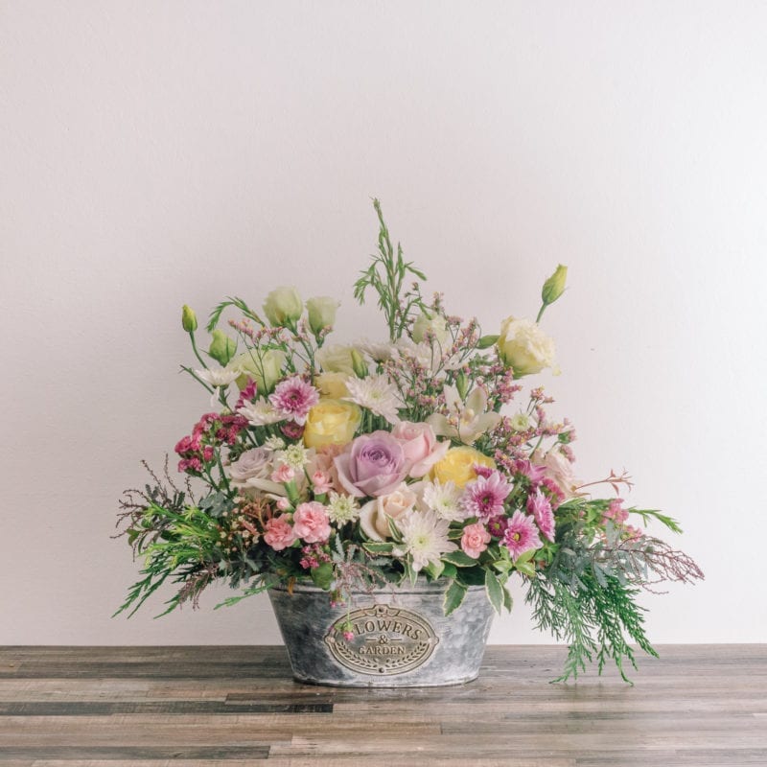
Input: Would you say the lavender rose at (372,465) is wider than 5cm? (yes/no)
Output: yes
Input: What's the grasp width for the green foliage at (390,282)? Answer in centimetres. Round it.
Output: 7
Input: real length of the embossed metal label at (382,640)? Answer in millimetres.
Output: 103
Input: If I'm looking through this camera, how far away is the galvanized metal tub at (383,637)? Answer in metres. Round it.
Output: 1.33
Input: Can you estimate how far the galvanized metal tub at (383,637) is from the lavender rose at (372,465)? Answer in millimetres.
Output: 168
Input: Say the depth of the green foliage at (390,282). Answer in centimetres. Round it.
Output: 142
